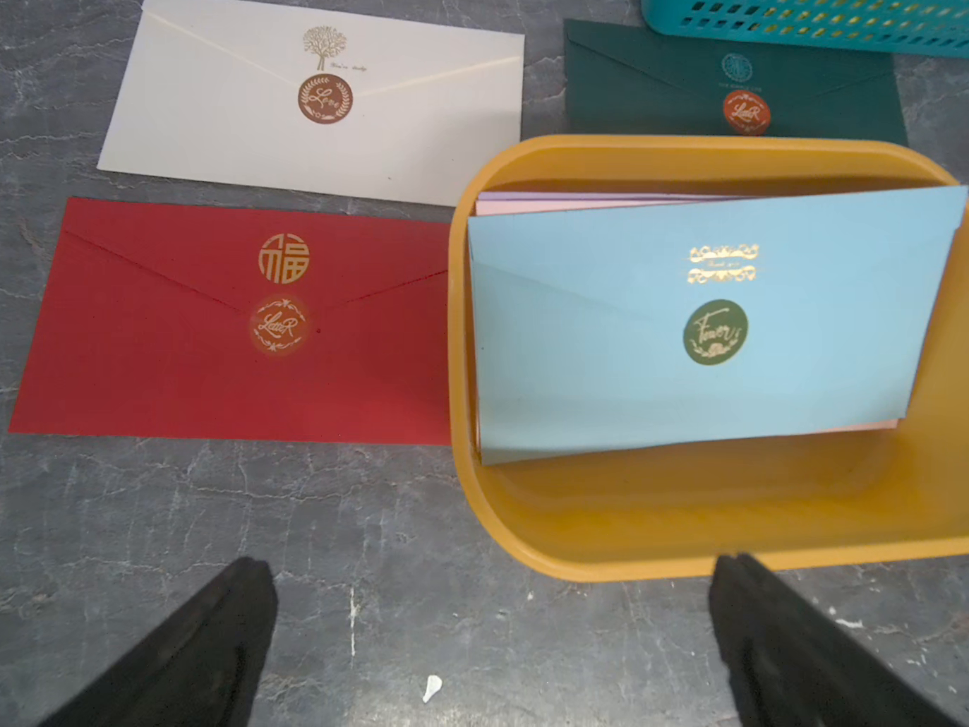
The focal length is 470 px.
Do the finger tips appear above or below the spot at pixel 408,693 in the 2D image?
above
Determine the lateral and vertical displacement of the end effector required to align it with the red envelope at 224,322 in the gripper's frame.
left 13.2 cm, down 2.5 cm
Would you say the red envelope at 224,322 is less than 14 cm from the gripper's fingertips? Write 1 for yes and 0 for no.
0
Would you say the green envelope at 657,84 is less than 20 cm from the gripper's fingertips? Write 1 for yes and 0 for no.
0
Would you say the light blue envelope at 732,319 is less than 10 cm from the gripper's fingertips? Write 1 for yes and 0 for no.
0
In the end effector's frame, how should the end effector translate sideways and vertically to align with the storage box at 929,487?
right 20.4 cm, down 8.0 cm
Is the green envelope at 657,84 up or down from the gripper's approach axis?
up
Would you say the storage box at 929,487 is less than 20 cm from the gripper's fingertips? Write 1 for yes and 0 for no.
0
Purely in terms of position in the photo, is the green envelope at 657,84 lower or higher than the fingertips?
higher
